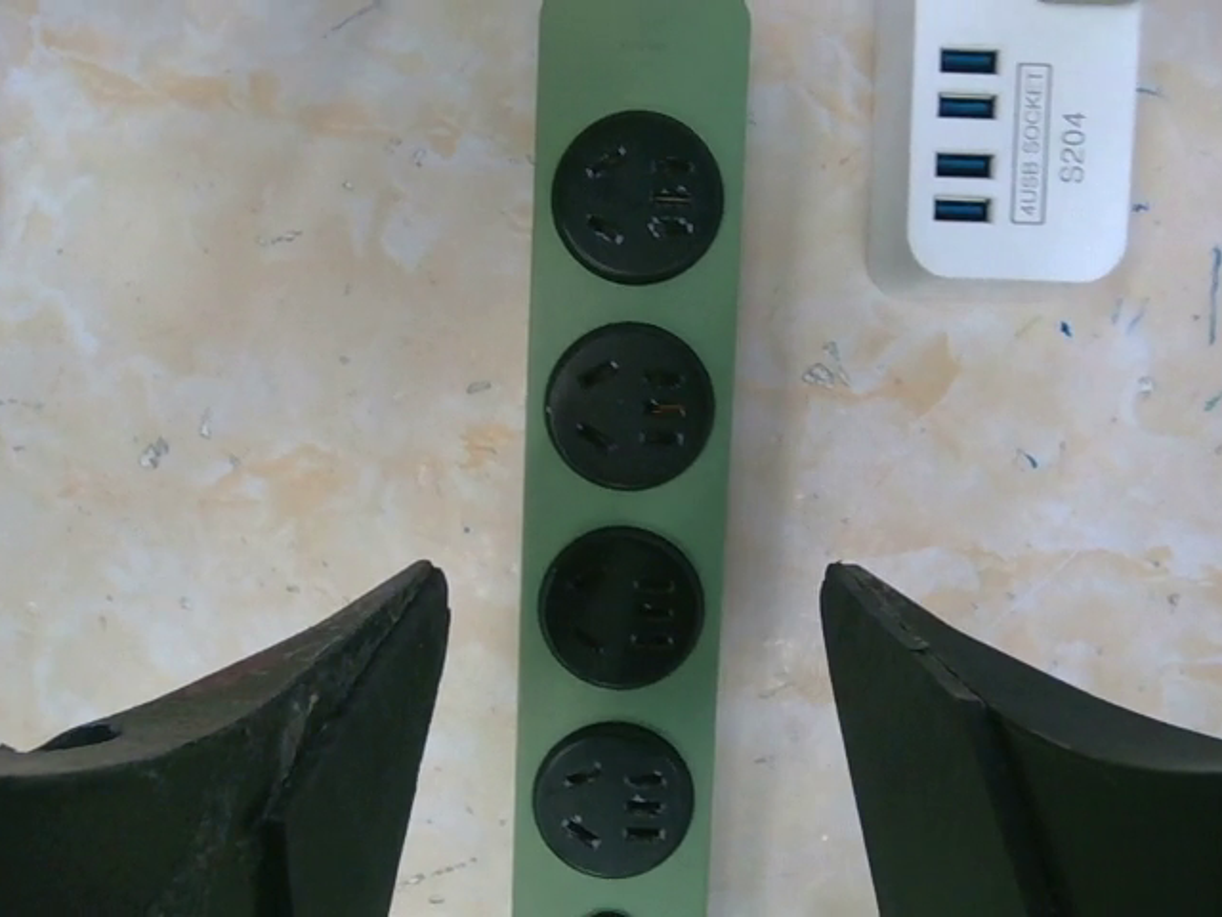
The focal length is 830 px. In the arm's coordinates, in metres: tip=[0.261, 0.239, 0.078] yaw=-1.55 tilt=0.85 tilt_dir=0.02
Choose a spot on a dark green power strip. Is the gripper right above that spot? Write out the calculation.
Dark green power strip: at (642, 58)
Going straight down, the gripper lands at: (643, 554)
Offset right in the picture ≈ -0.001 m
Offset up in the picture ≈ 0.107 m
Picture right, in the arm's axes = (cos(yaw), sin(yaw)) = (cos(-1.55), sin(-1.55)) = (0.021, -1.000)
Picture up, in the arm's axes = (-sin(yaw), cos(yaw)) = (1.000, 0.021)
Move = offset right * picture right + offset up * picture up = -0.001 * (0.021, -1.000) + 0.107 * (1.000, 0.021) = (0.107, 0.003) m
Goal = tip + move = (0.261, 0.239) + (0.107, 0.003) = (0.368, 0.242) m
Length of the move = sqrt(0.107^2 + 0.003^2) = 0.107 m
Lined up (within 0.02 m)? 0.107 >= 0.02, so no
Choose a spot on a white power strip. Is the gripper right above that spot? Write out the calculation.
White power strip: at (1009, 75)
Going straight down, the gripper lands at: (643, 554)
Offset right in the picture ≈ 0.077 m
Offset up in the picture ≈ 0.103 m
Picture right, in the arm's axes = (cos(yaw), sin(yaw)) = (cos(-1.55), sin(-1.55)) = (0.021, -1.000)
Picture up, in the arm's axes = (-sin(yaw), cos(yaw)) = (1.000, 0.021)
Move = offset right * picture right + offset up * picture up = 0.077 * (0.021, -1.000) + 0.103 * (1.000, 0.021) = (0.105, -0.075) m
Goal = tip + move = (0.261, 0.239) + (0.105, -0.075) = (0.366, 0.164) m
Length of the move = sqrt(0.105^2 + (-0.075)^2) = 0.129 m
Lined up (within 0.02 m)? 0.129 >= 0.02, so no
